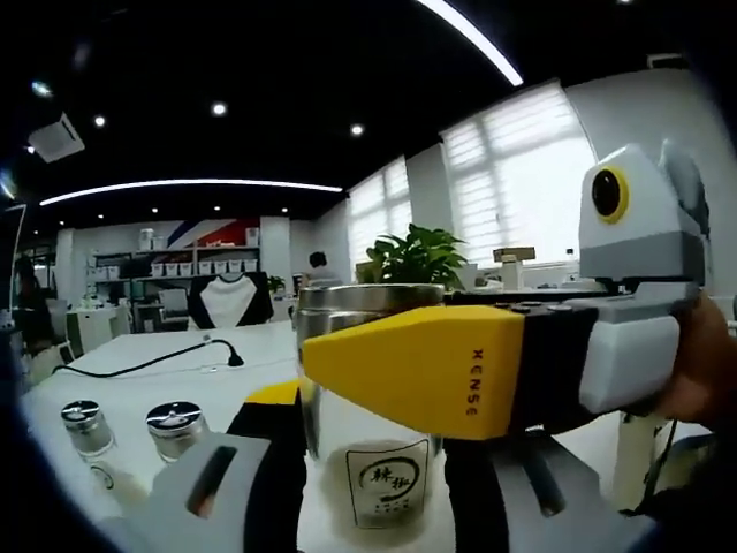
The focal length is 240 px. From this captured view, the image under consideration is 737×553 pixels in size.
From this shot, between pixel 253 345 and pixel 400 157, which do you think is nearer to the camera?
pixel 253 345

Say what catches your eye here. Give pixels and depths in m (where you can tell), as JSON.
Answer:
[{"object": "black cable", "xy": [153, 362]}, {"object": "potted plant", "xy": [424, 256], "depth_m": 0.815}, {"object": "white label", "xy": [381, 482], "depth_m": 0.063}]

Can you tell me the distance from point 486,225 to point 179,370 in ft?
8.38

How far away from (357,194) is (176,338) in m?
3.94

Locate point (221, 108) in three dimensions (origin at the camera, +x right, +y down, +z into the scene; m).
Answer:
(-1.434, -1.536, 1.502)

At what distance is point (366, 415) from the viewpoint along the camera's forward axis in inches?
2.53

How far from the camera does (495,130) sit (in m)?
2.00

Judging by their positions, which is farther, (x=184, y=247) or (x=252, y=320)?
(x=184, y=247)

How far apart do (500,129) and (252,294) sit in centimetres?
264.0

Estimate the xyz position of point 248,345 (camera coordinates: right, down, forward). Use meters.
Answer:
(-0.376, 0.207, 0.619)

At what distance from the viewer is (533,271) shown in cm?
183.0

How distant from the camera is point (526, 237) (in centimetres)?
191.7

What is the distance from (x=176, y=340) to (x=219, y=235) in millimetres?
4617

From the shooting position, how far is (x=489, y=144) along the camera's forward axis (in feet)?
6.85

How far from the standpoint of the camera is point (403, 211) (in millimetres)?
3264

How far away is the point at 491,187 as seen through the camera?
2169mm

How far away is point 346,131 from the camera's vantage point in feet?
9.56

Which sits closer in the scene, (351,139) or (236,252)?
(351,139)
